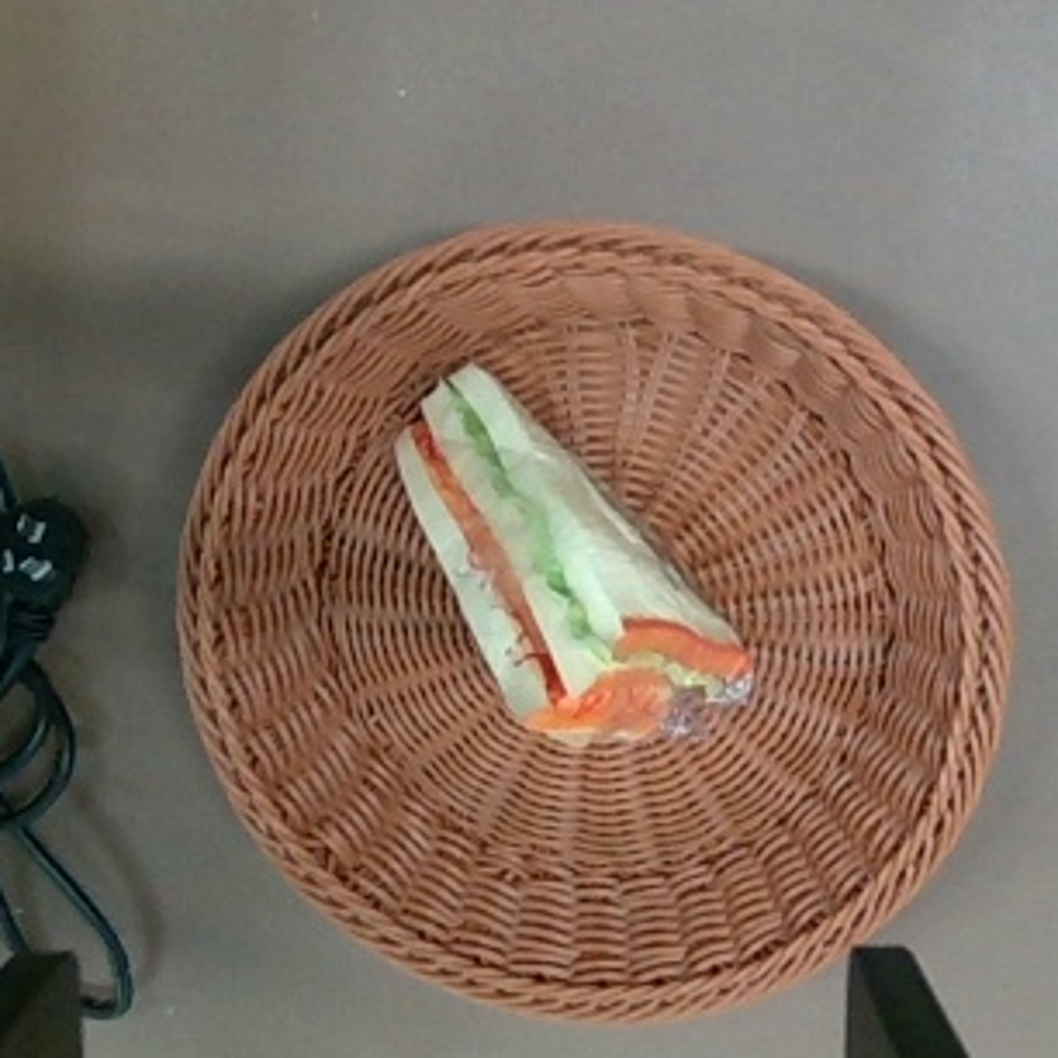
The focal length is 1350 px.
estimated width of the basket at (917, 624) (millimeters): 294
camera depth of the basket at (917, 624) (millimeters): 480
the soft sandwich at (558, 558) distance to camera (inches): 17.1
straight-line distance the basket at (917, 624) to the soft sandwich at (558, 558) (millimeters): 136
